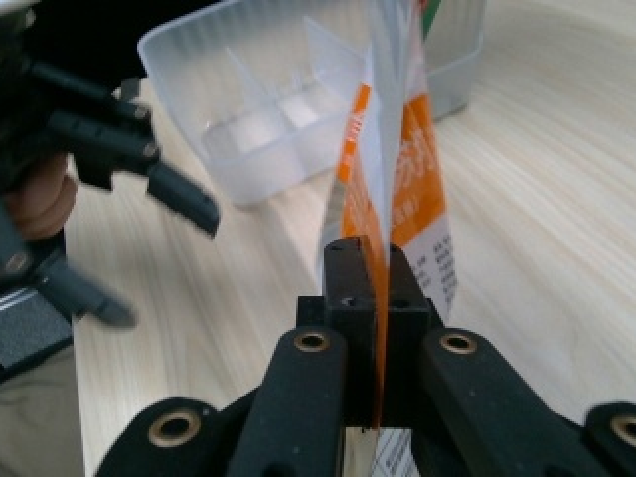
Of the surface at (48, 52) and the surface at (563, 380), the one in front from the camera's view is the surface at (563, 380).
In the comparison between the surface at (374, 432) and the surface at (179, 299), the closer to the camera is the surface at (374, 432).
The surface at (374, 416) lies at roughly 8.0 cm from the camera.
